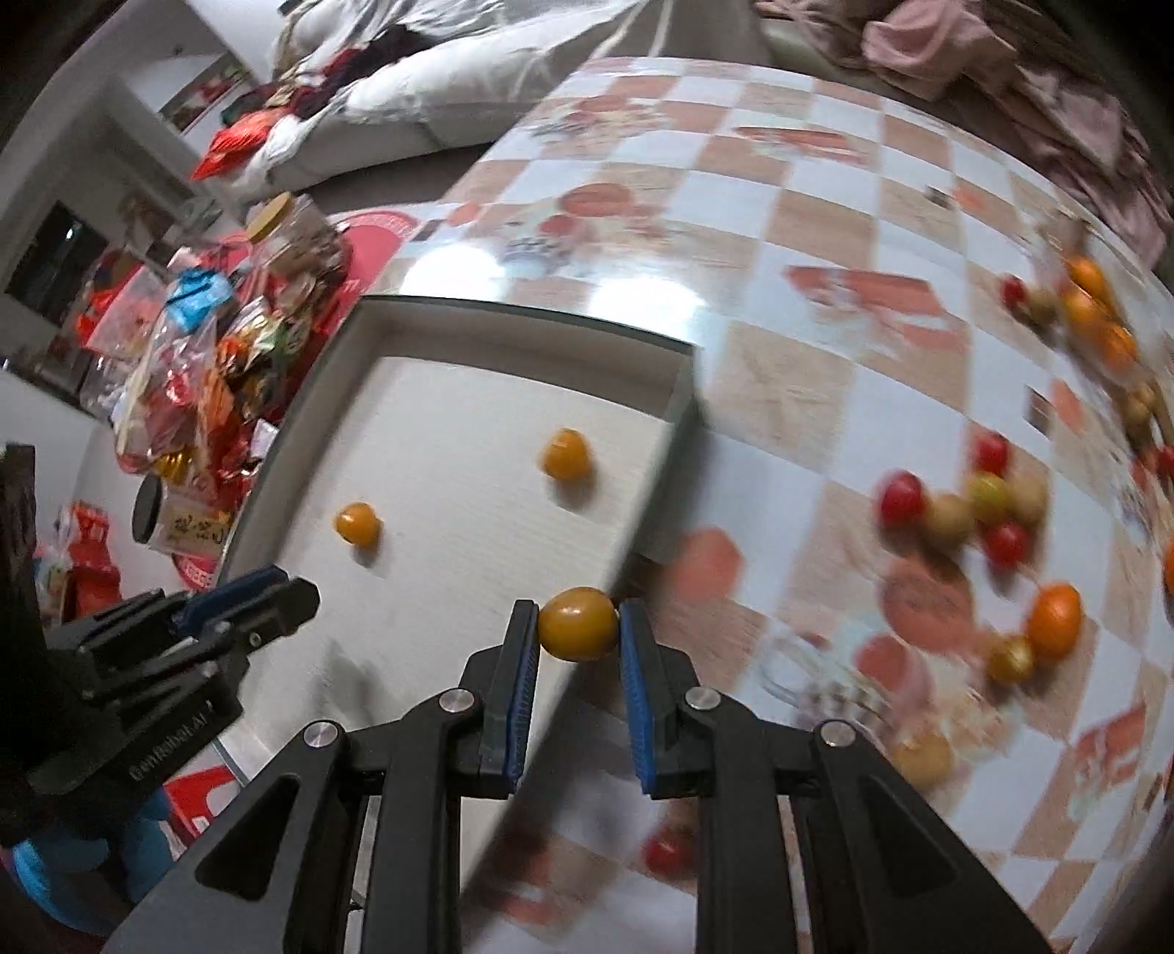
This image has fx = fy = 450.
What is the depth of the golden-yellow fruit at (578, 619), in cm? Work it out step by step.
Actual span ≈ 2.0 cm
Edges: (578, 587), (578, 662)
Apparent span = 662 - 587 = 75 px
Depth = focal length * actual span / apparent span = 450 * 2.0 / 75 = 12.0 cm
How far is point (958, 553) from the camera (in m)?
0.14
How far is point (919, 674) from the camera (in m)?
0.14
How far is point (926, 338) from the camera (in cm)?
17.2
